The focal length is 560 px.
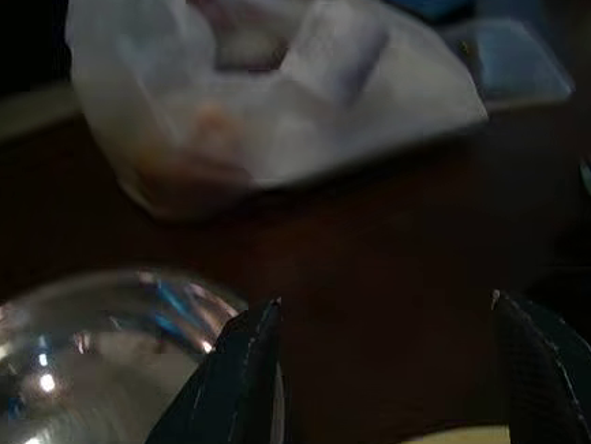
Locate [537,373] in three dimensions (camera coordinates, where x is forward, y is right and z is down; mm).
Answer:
(82, 37, 23)

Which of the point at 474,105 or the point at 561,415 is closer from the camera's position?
the point at 561,415

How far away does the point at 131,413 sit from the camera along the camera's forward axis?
24.1 cm

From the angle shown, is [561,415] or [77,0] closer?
[561,415]

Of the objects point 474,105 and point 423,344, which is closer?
point 423,344

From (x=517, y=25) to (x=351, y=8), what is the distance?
0.931 ft

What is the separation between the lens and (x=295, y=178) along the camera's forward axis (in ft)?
1.226

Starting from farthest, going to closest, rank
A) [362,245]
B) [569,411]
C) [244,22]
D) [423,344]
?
[244,22], [362,245], [423,344], [569,411]

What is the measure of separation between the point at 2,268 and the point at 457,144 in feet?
1.122

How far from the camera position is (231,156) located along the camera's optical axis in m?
0.360

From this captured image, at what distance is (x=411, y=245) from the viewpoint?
339 mm

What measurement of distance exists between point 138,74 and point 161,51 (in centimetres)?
2.9

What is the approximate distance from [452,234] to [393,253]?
39 mm

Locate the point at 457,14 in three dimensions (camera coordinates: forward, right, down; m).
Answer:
(0.579, 0.170, -0.217)

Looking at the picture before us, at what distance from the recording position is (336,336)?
29.8cm

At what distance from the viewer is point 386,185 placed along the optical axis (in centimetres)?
39.2

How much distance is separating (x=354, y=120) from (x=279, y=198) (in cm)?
7.9

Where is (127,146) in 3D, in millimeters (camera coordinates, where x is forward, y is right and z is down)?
(379, -110, -49)

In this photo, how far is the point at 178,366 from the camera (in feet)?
0.795

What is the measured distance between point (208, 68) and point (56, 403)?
24.2cm

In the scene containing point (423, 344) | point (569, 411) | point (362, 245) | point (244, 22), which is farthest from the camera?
point (244, 22)

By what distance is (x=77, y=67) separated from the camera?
0.389 metres

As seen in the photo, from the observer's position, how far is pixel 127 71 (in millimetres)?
366
